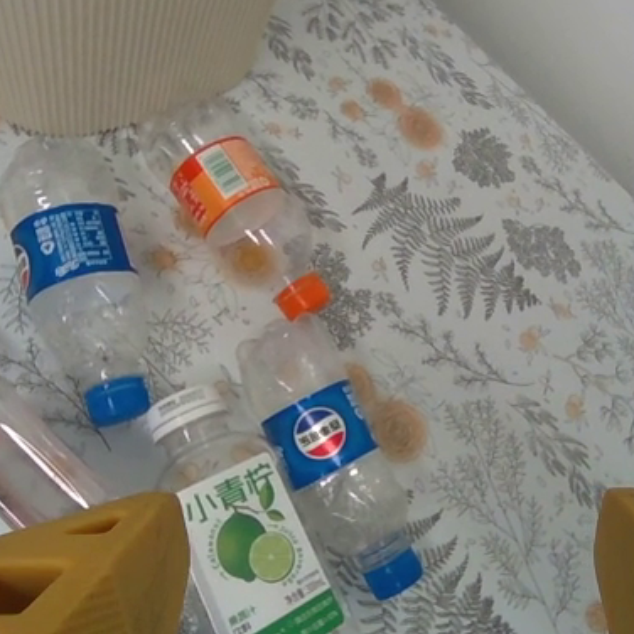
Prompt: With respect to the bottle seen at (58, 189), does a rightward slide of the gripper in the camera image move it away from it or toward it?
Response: Away from it

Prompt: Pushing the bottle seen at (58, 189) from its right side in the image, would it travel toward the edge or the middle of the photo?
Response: The edge

